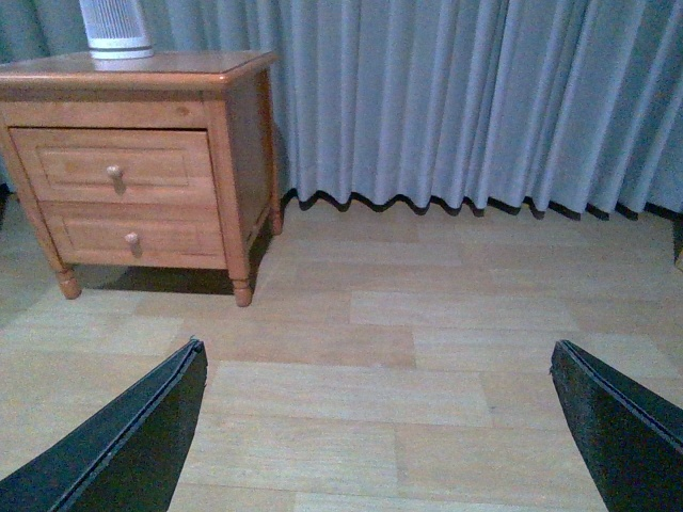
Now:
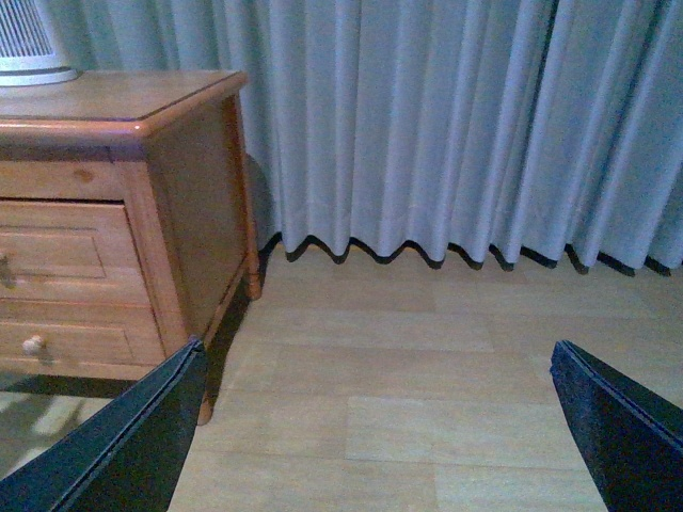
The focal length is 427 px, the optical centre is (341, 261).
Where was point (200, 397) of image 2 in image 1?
on the gripper
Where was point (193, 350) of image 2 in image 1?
on the gripper
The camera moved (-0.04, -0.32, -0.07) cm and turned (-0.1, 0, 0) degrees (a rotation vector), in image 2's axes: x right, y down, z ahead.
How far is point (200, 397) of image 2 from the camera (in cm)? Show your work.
Match in image 1: it moves with the camera, so can't triangulate
Depth ≈ 9.8 cm
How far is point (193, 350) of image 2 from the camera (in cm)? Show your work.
Match in image 1: it moves with the camera, so can't triangulate
Depth ≈ 9.4 cm
